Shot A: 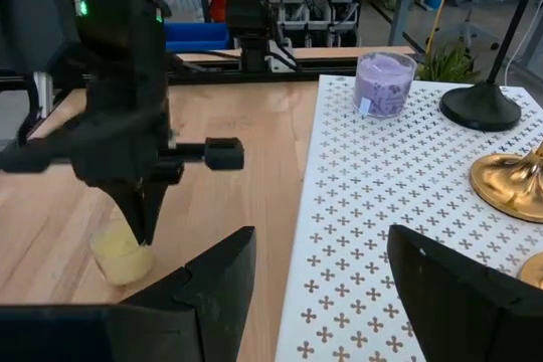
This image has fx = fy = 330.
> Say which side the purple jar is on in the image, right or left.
Right.
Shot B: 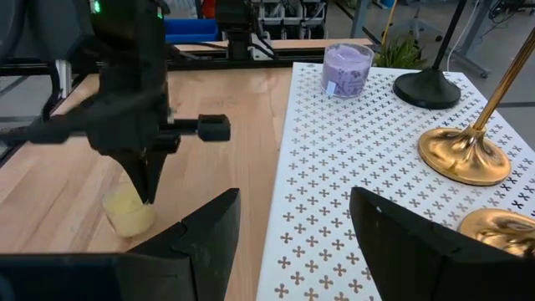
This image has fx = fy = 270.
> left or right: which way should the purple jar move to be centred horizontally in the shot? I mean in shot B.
Left.
